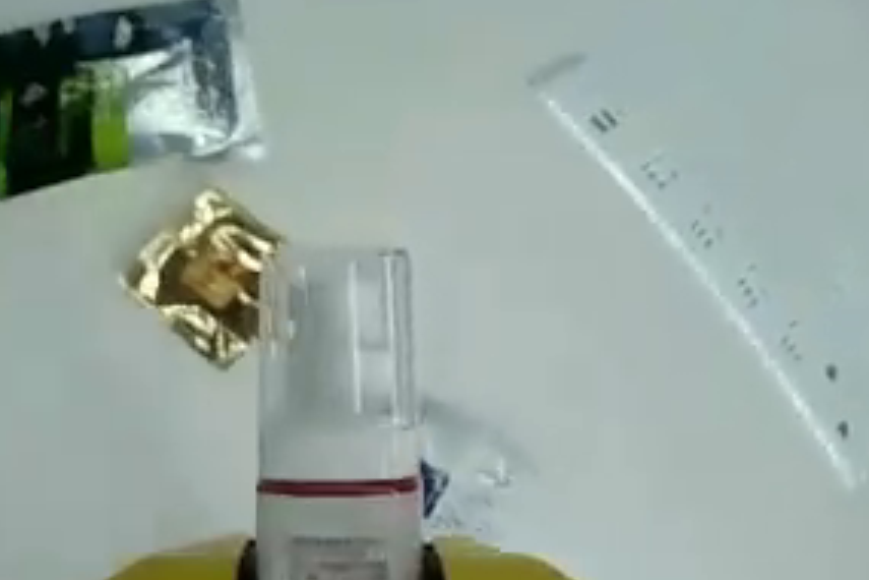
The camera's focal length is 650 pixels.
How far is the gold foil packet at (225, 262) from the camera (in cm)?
28.6
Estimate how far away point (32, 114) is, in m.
0.30
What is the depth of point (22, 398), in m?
0.24
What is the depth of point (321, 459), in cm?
10.3
